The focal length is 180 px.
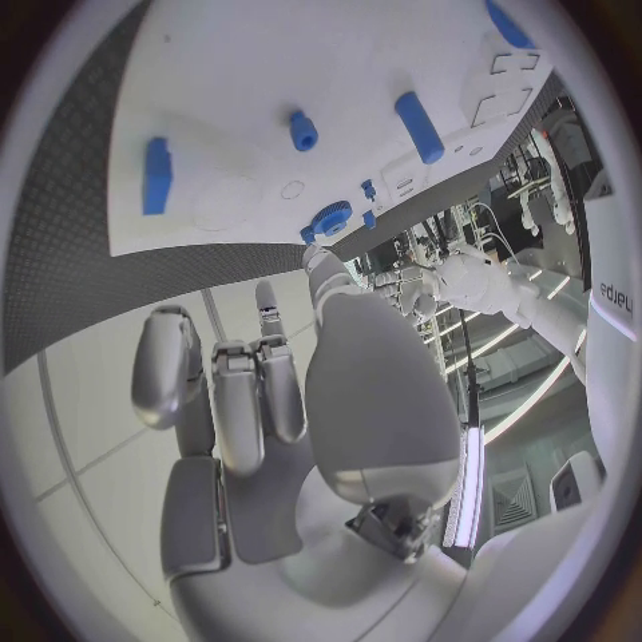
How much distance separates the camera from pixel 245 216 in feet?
0.52

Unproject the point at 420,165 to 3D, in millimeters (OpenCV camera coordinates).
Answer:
(133, -158, 173)

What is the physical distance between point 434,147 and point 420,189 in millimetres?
244

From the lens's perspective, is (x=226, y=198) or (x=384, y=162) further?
(x=384, y=162)

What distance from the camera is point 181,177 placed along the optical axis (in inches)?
3.12

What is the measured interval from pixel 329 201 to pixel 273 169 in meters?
0.11

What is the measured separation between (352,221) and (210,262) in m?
0.25

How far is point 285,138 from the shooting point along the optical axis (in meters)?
0.09

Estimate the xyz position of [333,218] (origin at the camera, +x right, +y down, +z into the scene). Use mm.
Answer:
(25, -111, 229)

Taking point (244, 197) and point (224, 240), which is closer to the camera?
point (244, 197)

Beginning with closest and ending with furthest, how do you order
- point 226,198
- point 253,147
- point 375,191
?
point 253,147, point 226,198, point 375,191

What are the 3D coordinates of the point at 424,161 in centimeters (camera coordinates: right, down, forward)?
(6.8, -8.0, 8.4)

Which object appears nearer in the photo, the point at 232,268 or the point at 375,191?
the point at 375,191

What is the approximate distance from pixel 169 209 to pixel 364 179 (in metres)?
0.20

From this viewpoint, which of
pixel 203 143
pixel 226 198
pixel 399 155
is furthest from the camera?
pixel 399 155

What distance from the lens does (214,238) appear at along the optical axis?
0.549 ft

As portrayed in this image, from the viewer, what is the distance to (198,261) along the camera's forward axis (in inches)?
7.54

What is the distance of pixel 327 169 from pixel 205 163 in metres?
0.11

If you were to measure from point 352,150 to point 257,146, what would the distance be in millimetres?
85

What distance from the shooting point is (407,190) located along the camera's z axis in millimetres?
239

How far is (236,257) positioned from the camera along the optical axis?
24.7 cm

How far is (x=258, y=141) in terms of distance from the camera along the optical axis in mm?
87

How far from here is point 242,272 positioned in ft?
1.03
